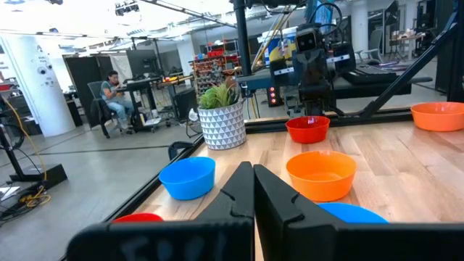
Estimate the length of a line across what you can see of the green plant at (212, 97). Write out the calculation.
True size ~ 10.1 cm
Edge pixels: (199, 102), (235, 91)
Apparent size = sqrt((235 - 199)**2 + (102 - 91)**2) = 38 px
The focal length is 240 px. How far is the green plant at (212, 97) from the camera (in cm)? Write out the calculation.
Distance from the camera = focal length * true size / apparent size = 240 * 10.1 / 38 = 63.8 cm
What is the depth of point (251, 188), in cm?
7.9
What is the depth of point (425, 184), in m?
0.320
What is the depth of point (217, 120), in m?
0.596
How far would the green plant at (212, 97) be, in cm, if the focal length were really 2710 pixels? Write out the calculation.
Distance from the camera = focal length * true size / apparent size = 2710 * 10.1 / 38 = 720.3 cm
